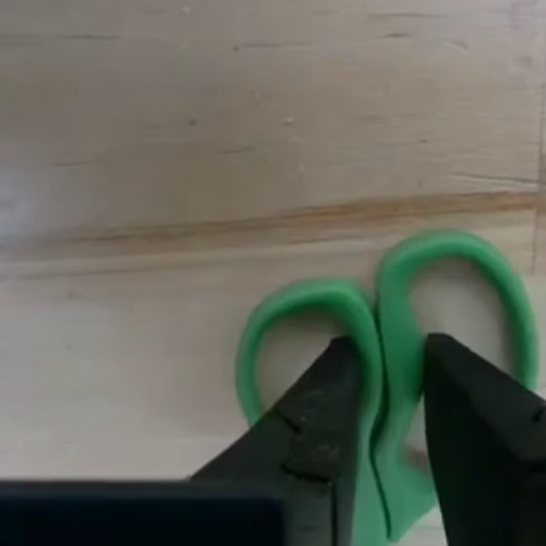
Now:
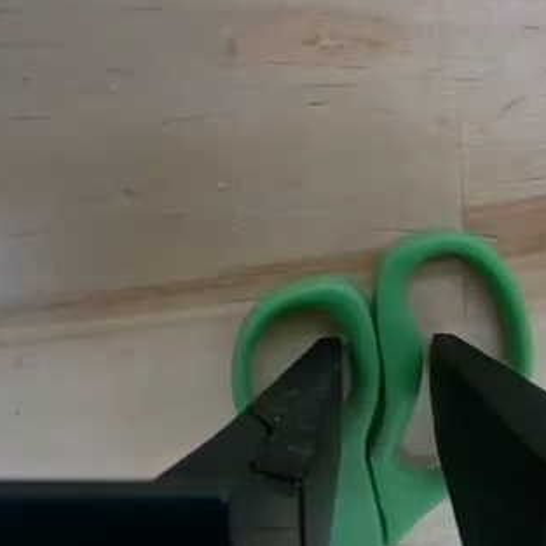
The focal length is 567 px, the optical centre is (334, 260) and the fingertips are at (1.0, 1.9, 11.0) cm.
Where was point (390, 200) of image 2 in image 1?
[465, 143]
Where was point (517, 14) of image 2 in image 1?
out of view
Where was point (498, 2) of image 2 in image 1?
out of view
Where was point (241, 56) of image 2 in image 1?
out of view
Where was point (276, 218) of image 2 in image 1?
[343, 157]
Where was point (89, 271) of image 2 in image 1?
[146, 203]
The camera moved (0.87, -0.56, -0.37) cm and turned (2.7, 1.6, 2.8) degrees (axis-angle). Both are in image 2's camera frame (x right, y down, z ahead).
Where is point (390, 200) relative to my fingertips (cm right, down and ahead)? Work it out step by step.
Same point in image 1: (465, 143)
Lens distortion: small
Corrected for the turn = (465, 143) rotated by (-2.7, -1.6, -2.8) degrees = (442, 165)
Parallax in x = 442 - 390 = 52 px
Pixels from centre = 442 - 334 = 108 px
Depth = (focal length · move right - pixels from centre · move ahead) / parallax = (567 · 0.87 - 108 · (-0.37)) / 52 = (493.29 - (-39.96)) / 52 = 533.25 / 52 = 10.3 cm
Right of the camera = (x - centre x) · depth / focal length = (390 - 334) · 10.3 / 567 = 1.0 cm
Down from the camera = (y - centre y) · depth / focal length = (200 - 260) · 10.3 / 567 = -1.1 cm
Offset = (right, down, depth) - fingertips = (1.0, -1.1, 10.3) - (1.0, 1.9, 11.0) = (0.0, -3.0, -0.7) cm
If I closed now, would that point be between the fingertips? no
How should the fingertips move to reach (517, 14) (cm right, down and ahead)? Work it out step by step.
Same point in image 1: out of view, so can't triangulate
Estimated depth ≈ 9.4 cm
Right of the camera = (x - centre x) · depth / focal length = (517 - 334) · 9.4 / 567 = 3.0 cm
Down from the camera = (y - centre y) · depth / focal length = (14 - 260) · 9.4 / 567 = -4.1 cm
Offset = (right, down, depth) - fingertips = (3.0, -4.1, 9.4) - (1.0, 1.9, 11.0) = (2.0, -6.0, -1.6) cm
If I closed now, would that point be between the fingertips? no
